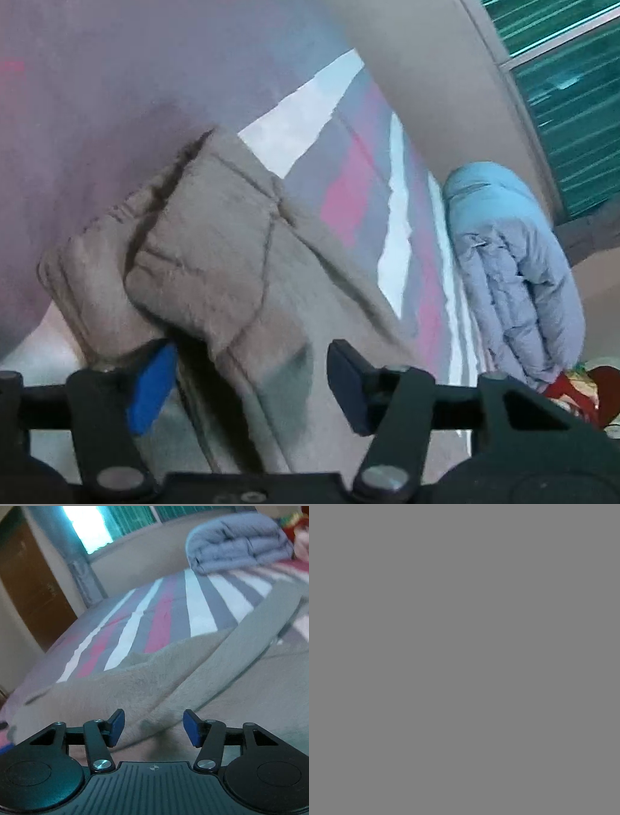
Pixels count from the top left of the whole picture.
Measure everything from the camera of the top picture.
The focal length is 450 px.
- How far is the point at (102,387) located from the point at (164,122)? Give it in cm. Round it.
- 17 cm
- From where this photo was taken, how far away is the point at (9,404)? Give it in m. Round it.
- 0.07 m
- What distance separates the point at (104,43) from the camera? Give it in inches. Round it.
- 8 in
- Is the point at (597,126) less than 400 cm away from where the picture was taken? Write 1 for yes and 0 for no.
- 1
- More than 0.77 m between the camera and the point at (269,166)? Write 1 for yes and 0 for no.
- 0
